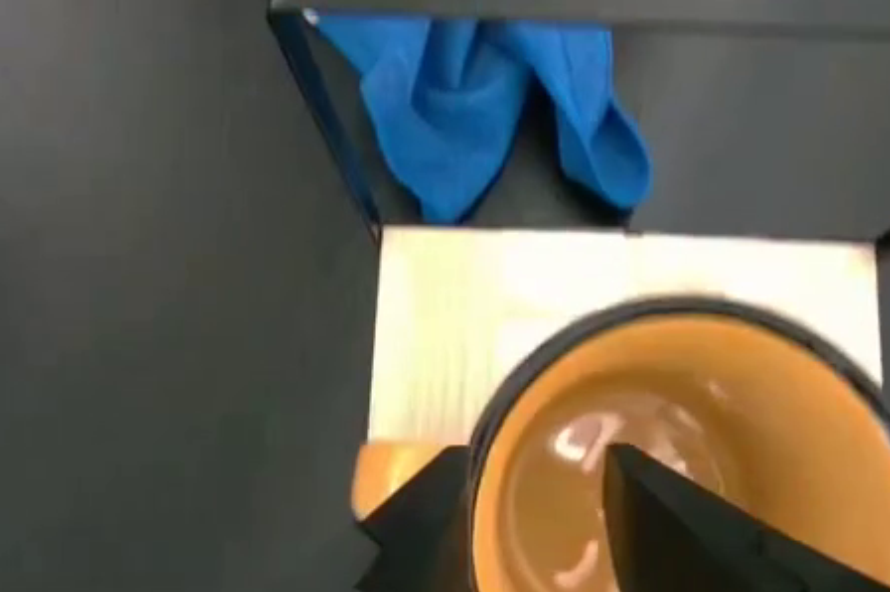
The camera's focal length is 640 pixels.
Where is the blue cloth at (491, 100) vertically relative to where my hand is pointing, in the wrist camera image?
Relative to where the jaws point in the wrist view, the blue cloth at (491, 100) is 0.064 m up.
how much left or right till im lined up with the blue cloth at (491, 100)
In the left-right direction, the blue cloth at (491, 100) is displaced from the claw by 0.003 m to the left.
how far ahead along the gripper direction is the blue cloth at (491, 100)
The forward offset of the blue cloth at (491, 100) from the gripper's fingertips along the tool axis is 0.220 m.
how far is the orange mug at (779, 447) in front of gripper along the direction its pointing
In the pointing direction, the distance still to close between the jaws and the orange mug at (779, 447) is 0.052 m.
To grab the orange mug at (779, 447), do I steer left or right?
Compared with the jaws, the orange mug at (779, 447) is off to the right.
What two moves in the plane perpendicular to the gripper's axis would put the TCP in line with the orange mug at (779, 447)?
Aligning the claw with the orange mug at (779, 447) in the gripper frame takes 0.069 m to the right and 0.025 m down.
